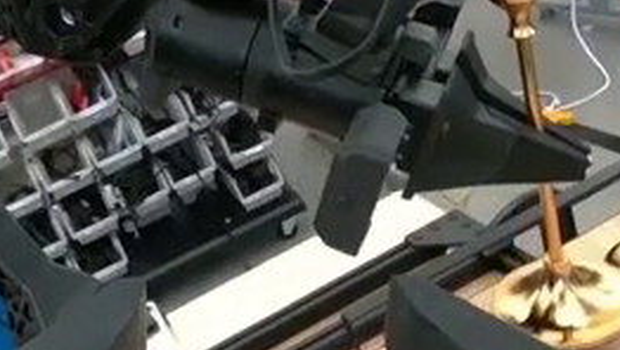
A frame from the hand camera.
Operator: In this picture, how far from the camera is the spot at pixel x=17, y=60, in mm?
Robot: 2113
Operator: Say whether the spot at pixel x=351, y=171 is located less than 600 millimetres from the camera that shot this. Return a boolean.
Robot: True
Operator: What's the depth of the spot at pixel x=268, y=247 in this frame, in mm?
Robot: 2463
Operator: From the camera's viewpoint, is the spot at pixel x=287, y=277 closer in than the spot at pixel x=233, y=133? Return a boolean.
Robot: True
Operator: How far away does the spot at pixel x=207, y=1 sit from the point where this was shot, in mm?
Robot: 368
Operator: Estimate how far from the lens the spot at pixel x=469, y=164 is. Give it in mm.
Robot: 361
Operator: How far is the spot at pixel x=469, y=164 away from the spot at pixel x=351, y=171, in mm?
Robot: 79
